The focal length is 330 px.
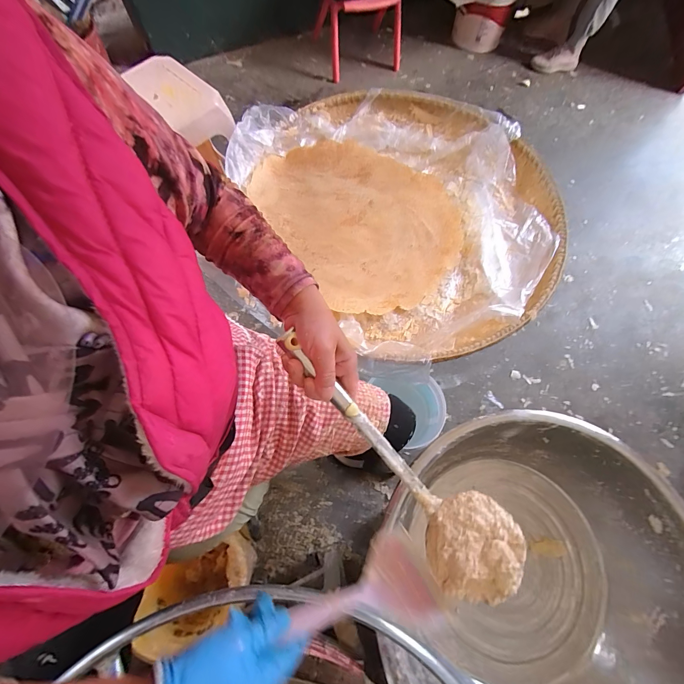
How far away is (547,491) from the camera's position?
76.7 centimetres

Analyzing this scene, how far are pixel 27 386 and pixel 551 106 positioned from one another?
78.70 inches

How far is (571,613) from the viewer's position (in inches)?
27.75

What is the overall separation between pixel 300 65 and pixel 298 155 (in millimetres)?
1282

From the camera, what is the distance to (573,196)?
1322mm

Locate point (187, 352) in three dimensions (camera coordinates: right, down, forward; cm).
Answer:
(-9.6, 0.7, 20.3)

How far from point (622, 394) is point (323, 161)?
121.1cm

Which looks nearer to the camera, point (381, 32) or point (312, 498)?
point (312, 498)

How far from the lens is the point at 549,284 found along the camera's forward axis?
0.734m

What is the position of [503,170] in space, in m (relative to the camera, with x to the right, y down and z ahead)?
(0.421, -0.447, 0.855)

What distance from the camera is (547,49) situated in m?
1.504

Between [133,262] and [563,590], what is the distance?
0.994 m

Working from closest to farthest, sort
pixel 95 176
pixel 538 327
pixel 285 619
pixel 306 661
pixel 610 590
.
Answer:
pixel 95 176 < pixel 285 619 < pixel 306 661 < pixel 610 590 < pixel 538 327

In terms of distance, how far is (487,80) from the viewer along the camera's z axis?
1.577 metres

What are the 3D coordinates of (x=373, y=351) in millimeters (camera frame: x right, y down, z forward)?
(62, 19, 653)

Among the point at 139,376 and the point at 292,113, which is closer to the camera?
the point at 139,376

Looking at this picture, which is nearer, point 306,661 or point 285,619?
point 285,619

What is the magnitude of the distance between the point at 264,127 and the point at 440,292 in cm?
61.4

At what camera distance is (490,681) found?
2.139ft

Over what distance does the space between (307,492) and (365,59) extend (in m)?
2.075

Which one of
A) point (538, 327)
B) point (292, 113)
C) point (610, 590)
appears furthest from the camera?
point (538, 327)

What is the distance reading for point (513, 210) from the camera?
2.727 feet

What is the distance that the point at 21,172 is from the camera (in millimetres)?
141
